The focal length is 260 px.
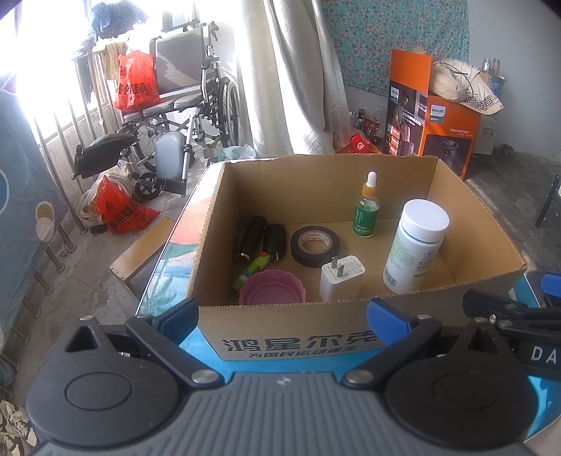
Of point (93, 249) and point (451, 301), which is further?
point (93, 249)

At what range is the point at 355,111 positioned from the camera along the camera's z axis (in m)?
1.791

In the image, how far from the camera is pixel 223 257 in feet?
0.943

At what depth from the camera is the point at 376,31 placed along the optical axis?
1.355 meters

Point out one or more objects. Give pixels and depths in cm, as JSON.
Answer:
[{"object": "brown cardboard box", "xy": [291, 339], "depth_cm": 21.1}, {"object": "black tape roll", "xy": [315, 246], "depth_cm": 35.7}, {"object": "small white charger plug", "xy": [342, 278], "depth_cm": 26.3}, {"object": "green dropper bottle", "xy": [366, 210], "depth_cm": 34.4}]

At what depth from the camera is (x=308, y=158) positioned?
331 millimetres

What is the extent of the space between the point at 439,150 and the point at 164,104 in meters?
1.499

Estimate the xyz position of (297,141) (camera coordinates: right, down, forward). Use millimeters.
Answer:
(85, -519, 1330)

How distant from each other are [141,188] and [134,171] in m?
0.117

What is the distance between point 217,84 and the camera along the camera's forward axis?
1353mm

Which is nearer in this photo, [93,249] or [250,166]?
[250,166]

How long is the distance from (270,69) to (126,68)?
0.726 m

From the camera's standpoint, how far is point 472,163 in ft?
5.271

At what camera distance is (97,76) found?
116.6 centimetres

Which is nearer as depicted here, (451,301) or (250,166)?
(451,301)

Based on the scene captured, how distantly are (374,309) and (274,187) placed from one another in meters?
0.266

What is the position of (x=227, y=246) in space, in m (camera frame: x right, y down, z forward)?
(-0.064, 0.008, 0.305)

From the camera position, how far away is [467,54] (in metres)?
1.347
